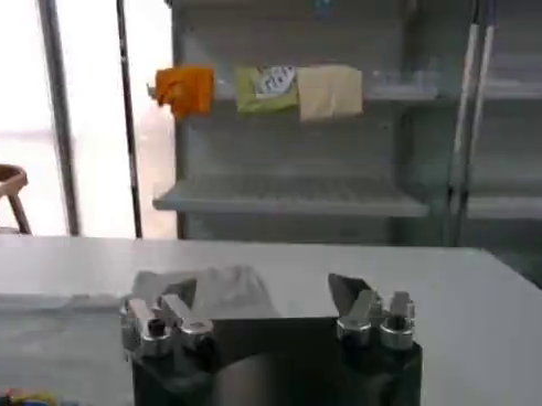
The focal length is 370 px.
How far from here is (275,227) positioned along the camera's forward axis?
1580 millimetres

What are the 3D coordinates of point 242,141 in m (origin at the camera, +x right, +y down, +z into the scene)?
(-0.122, -0.256, 1.540)

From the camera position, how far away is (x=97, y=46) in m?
1.725

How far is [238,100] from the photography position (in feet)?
3.703

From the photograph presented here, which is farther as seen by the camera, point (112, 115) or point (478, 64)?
point (112, 115)

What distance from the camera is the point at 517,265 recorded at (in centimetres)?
153.0

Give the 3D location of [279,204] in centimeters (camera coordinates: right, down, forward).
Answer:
(2.7, 0.6, 120.0)

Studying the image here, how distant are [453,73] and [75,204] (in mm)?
1837

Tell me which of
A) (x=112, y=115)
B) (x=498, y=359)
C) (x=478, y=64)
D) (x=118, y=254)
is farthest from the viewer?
(x=112, y=115)

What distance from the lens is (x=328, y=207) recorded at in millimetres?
1188

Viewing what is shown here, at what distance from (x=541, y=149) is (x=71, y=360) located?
1.724 m

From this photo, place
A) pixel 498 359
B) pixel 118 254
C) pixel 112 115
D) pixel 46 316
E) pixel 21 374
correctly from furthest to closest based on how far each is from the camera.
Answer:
pixel 112 115 → pixel 118 254 → pixel 46 316 → pixel 498 359 → pixel 21 374

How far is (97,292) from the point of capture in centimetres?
48.8

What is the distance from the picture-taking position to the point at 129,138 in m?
1.087

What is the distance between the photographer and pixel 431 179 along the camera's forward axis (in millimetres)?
1410

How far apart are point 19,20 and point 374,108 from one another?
173.8 cm

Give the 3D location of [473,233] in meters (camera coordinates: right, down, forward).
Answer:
(0.821, 0.124, 1.511)

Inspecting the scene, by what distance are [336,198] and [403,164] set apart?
39.7 centimetres

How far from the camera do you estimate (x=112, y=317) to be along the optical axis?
431 mm

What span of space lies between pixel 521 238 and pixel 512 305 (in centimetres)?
125.3

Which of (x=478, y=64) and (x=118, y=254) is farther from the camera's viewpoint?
(x=478, y=64)

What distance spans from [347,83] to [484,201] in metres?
0.611

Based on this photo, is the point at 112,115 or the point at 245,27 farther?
the point at 112,115
